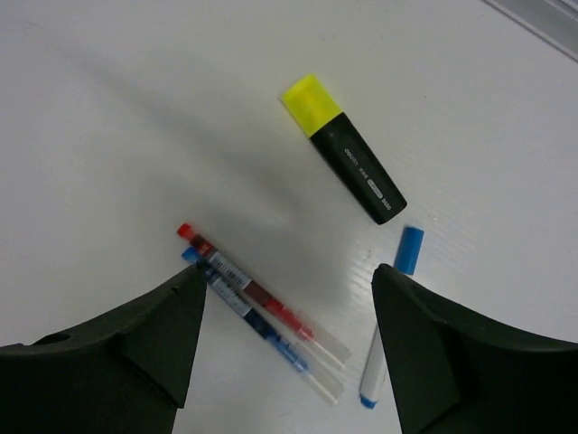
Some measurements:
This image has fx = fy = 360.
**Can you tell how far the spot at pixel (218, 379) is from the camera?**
Approximately 23.9 cm

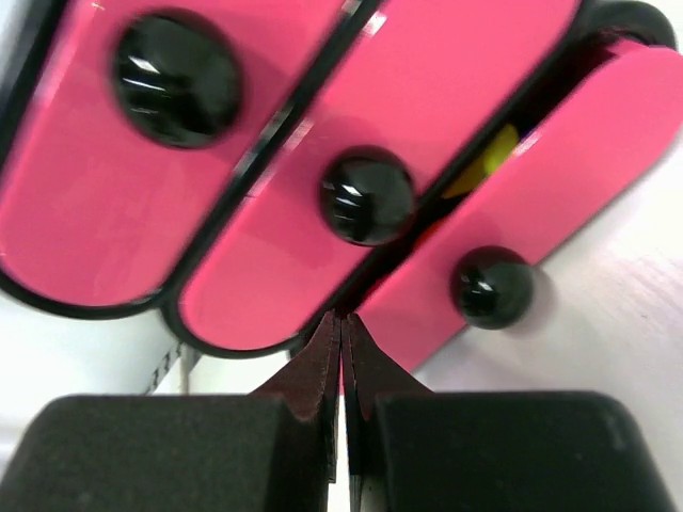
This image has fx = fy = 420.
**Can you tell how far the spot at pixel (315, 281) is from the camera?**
Approximately 16.1 cm

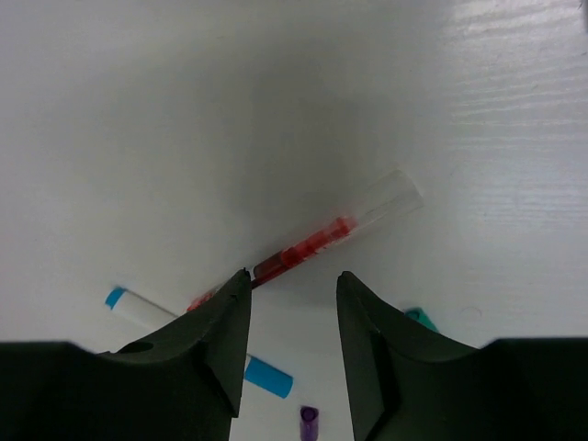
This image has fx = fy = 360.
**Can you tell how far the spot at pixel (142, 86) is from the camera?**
Approximately 14.3 cm

